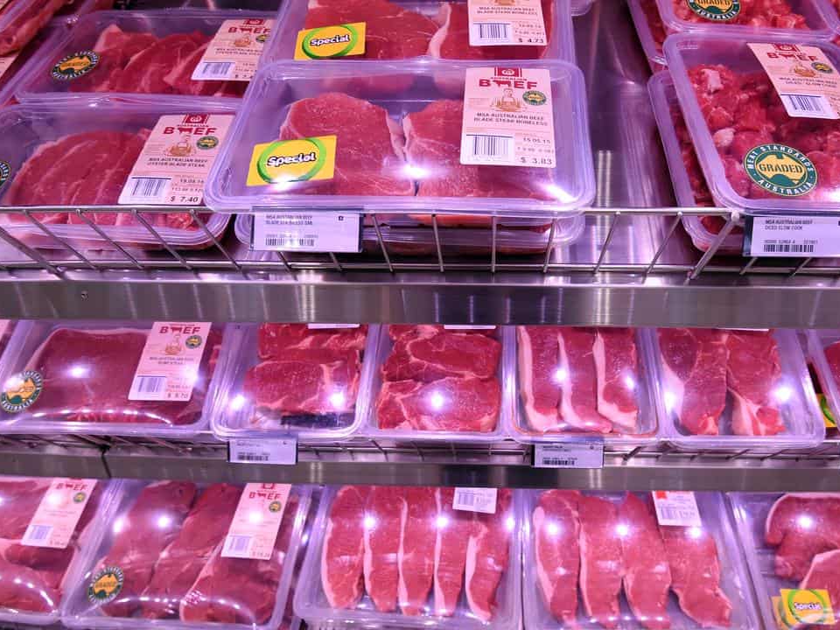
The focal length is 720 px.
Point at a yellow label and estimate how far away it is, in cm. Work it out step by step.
Pixel: (292, 160)
Edges: (247, 172), (335, 154)
Size in the image = √((335 − 247)² + (172 − 154)²) = 90 px
Actual size ≈ 5.5 cm
Depth = focal length × actual size ÷ size in the image = 720 × 5.5 ÷ 90 = 44.0 cm
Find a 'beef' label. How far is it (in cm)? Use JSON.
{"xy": [808, 82], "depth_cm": 50.2}
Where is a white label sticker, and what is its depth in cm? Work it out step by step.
Pixel: (176, 160)
Edges: (135, 203), (220, 115)
Size in the image = √((220 − 135)² + (203 − 115)²) = 122 px
Actual size ≈ 8.4 cm
Depth = focal length × actual size ÷ size in the image = 720 × 8.4 ÷ 122 = 49.6 cm
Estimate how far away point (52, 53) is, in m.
0.604
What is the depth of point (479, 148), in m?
0.434
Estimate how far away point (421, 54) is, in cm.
52.7
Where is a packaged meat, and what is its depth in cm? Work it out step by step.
Pixel: (412, 144)
Edges: (224, 148), (587, 142)
Size in the image = √((587 − 224)² + (148 − 142)²) = 363 px
Actual size ≈ 23.1 cm
Depth = focal length × actual size ÷ size in the image = 720 × 23.1 ÷ 363 = 45.8 cm
